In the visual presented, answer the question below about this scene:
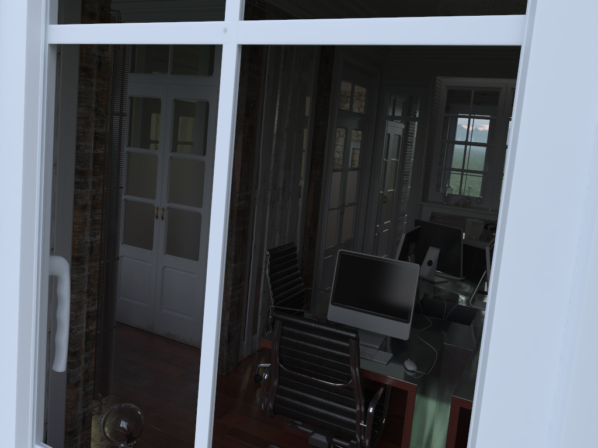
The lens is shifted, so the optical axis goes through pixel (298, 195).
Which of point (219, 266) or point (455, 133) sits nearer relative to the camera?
point (219, 266)

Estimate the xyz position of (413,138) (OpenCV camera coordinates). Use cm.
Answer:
(173, -86, 781)

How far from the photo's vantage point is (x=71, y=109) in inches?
98.9

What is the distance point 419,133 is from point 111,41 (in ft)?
18.7

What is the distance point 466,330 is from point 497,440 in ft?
10.1

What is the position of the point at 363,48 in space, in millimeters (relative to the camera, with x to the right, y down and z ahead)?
(667, -1521, 5346)

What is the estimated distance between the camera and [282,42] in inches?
19.1

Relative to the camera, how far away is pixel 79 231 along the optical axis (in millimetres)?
2639

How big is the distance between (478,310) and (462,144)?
2913 millimetres

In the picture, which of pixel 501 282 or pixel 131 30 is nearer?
pixel 501 282

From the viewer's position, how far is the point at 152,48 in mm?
4397

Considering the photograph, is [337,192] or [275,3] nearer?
[275,3]

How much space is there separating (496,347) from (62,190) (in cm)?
251

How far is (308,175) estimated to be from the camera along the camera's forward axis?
4836mm

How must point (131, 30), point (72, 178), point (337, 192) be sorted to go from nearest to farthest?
point (131, 30)
point (72, 178)
point (337, 192)

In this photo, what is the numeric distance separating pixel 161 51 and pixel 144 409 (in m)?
2.79

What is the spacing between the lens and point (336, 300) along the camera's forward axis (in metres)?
3.00

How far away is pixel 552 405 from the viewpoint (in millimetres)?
378

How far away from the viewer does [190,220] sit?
433 centimetres

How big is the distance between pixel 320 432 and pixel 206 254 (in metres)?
1.95

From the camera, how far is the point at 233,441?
3.10 metres

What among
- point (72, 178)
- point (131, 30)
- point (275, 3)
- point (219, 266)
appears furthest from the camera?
point (275, 3)

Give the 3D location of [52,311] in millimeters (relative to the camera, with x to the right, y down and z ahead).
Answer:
(-1228, 578, 2574)
